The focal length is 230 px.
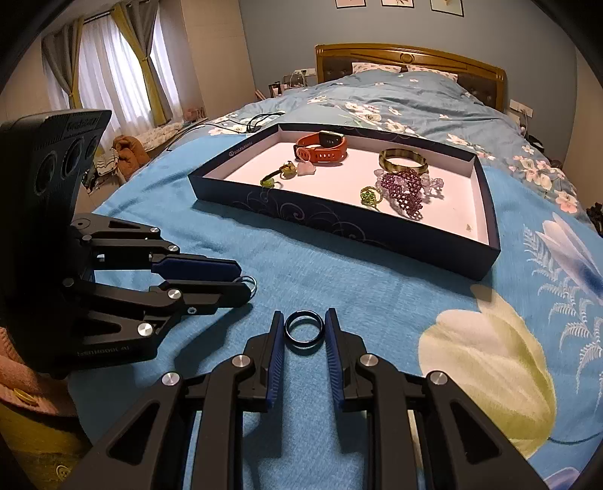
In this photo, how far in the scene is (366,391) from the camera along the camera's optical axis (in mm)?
68

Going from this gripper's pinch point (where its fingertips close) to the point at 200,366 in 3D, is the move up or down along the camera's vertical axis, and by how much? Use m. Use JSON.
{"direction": "down", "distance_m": 0.026}

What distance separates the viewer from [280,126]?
326 mm

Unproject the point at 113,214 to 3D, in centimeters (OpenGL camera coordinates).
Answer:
(-30.1, 7.4, -27.1)

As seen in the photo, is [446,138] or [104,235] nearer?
[104,235]

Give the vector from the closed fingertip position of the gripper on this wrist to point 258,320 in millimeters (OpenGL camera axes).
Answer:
(-28, 0, -7)

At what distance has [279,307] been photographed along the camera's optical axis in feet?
0.464

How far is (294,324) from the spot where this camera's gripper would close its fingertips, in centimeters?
0.7

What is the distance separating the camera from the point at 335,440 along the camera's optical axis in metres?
0.086

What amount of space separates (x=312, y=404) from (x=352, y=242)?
115mm

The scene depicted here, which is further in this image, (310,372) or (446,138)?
(446,138)

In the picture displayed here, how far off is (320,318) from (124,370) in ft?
0.475

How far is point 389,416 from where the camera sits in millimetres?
52

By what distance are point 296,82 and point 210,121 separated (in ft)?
5.663

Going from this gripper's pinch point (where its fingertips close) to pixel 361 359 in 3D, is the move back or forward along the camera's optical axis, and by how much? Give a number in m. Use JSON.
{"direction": "back", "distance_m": 0.051}

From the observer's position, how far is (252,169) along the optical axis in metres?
0.276

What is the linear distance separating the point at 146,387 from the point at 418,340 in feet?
0.559

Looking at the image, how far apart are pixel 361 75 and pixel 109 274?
6.802 ft

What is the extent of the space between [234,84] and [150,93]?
38.59 inches

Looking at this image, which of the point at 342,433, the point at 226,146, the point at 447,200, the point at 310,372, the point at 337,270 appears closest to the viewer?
the point at 342,433

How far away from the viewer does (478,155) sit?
506 mm

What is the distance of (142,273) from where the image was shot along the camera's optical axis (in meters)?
0.175

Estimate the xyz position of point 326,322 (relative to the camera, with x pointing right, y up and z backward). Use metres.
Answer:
(0.012, -0.031, -0.115)

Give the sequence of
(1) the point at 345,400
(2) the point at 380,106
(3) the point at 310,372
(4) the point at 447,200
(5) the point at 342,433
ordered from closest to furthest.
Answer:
(1) the point at 345,400 → (5) the point at 342,433 → (3) the point at 310,372 → (4) the point at 447,200 → (2) the point at 380,106

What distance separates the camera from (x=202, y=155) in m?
0.353

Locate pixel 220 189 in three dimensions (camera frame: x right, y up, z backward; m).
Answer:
(-0.081, 0.071, -0.211)

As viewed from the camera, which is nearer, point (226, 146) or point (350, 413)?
point (350, 413)
